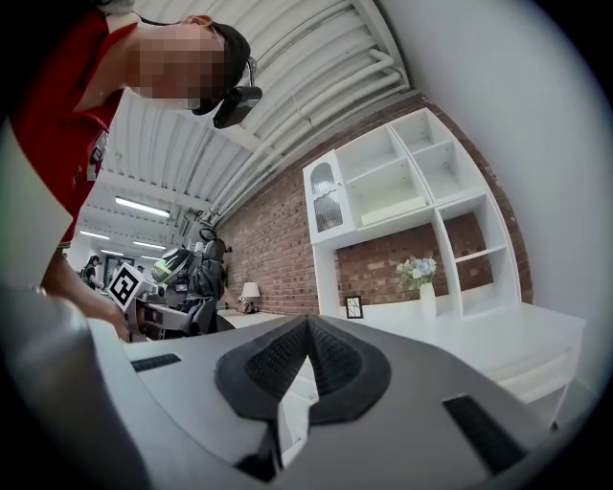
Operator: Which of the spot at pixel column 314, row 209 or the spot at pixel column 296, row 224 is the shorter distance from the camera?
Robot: spot at pixel column 314, row 209
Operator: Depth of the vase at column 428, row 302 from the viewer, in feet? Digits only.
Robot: 1.8
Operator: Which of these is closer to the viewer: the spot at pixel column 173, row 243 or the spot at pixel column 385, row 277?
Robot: spot at pixel column 385, row 277
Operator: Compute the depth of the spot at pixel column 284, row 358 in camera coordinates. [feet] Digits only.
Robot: 0.2
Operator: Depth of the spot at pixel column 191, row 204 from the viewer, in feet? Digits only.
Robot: 8.2
